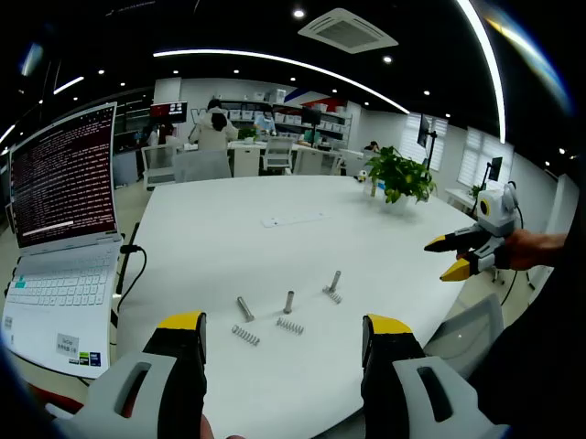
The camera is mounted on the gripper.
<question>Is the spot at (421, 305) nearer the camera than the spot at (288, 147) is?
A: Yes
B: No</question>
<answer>A</answer>
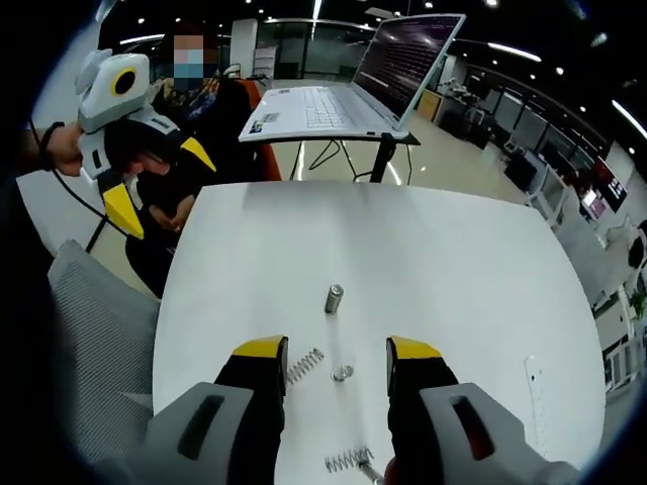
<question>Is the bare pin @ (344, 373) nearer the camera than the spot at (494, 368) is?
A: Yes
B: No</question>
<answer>A</answer>
